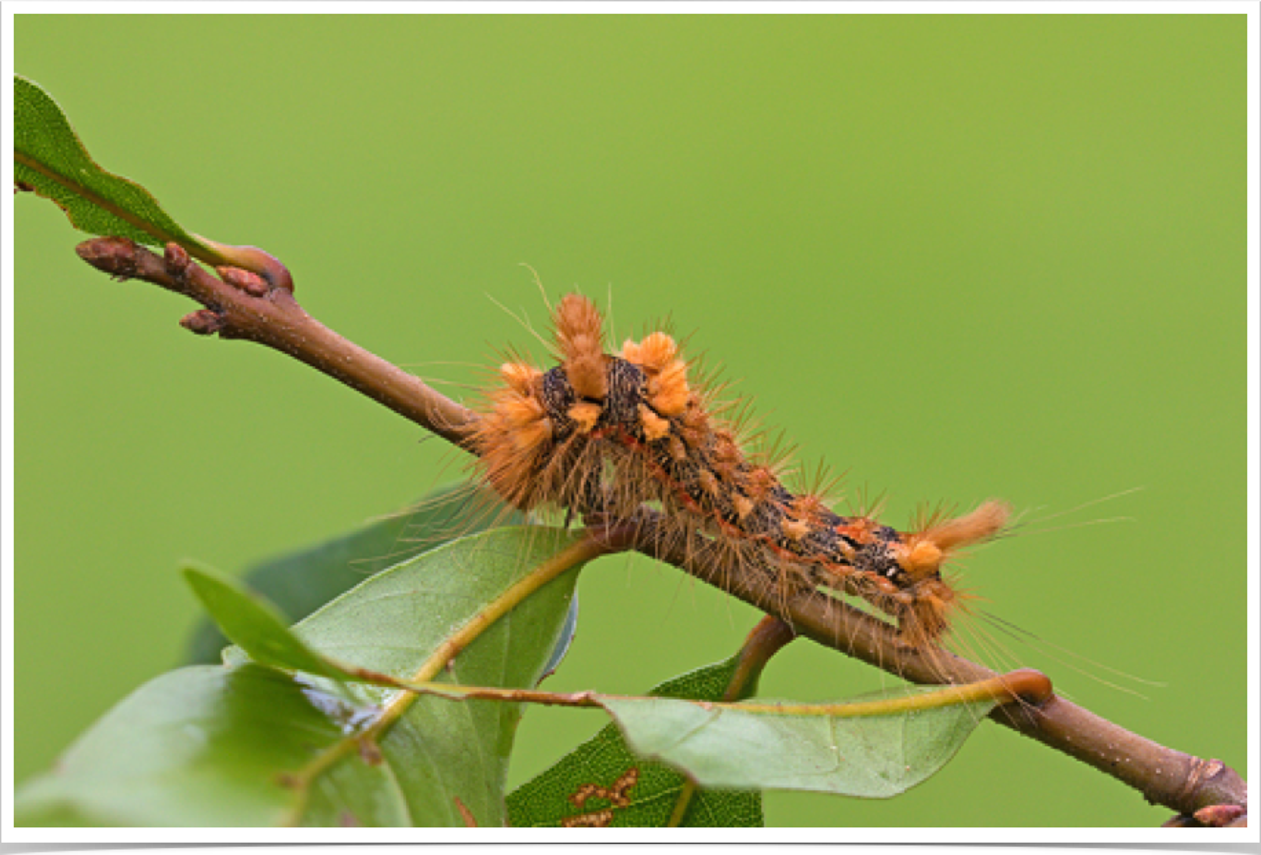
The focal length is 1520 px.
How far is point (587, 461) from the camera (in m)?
0.10
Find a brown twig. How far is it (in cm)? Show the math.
Pixel: (804, 610)
Opposite edges: (86, 247), (1242, 817)
Apparent size = √((1242 − 86)² + (817 − 247)²) = 1289 px
Actual size ≈ 7.5 cm
Distance = focal length × actual size ÷ apparent size = 1520 × 7.5 ÷ 1289 = 8.8 cm
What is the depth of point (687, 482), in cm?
9.9
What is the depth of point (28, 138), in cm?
8.4
